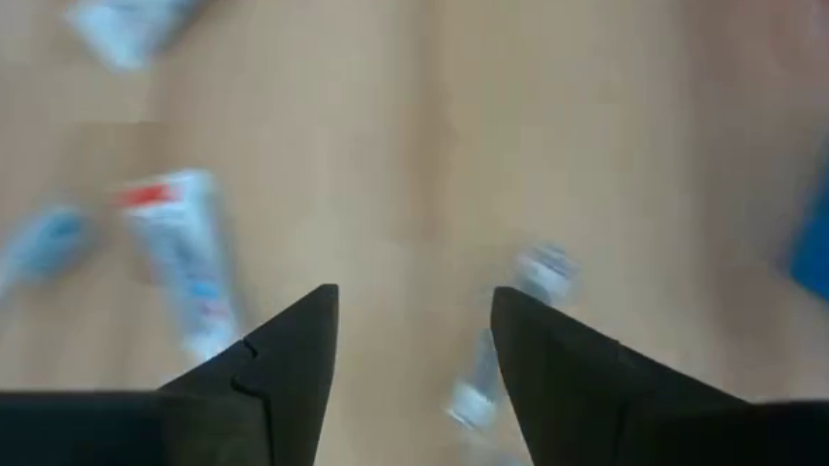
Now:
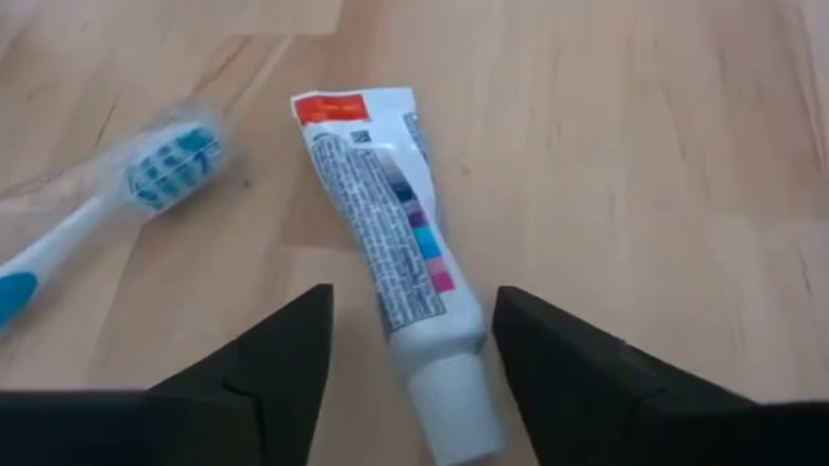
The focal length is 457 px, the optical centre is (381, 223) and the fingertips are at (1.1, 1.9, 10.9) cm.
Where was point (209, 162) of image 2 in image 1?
[75, 241]
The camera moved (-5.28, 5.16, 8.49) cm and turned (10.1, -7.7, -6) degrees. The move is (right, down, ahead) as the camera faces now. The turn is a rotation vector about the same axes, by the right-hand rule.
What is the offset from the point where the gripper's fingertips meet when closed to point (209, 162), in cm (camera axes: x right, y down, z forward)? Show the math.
Same point in image 1: (75, 241)
Lens distortion: small
Without the rotation = (75, 241) rotated by (-10.1, 7.7, 6) degrees = (149, 291)
Shift in y = 291 - 162 = 129 px
Pixels from centre = 291 - 223 = 68 px
Depth = (focal length * move down - pixels from centre * move ahead) / shift = (457 * 5.16 - 68 * 8.49) / 129 = (2358.12 - 577.32) / 129 = 1780.8 / 129 = 13.8 cm
Right of the camera = (x - centre x) * depth / focal length = (209 - 381) * 13.8 / 457 = -5.2 cm
Down from the camera = (y - centre y) * depth / focal length = (162 - 223) * 13.8 / 457 = -1.8 cm
Offset = (right, down, depth) - fingertips = (-5.2, -1.8, 13.8) - (1.1, 1.9, 10.9) = (-6.3, -3.7, 2.9) cm
Between the fingers? no
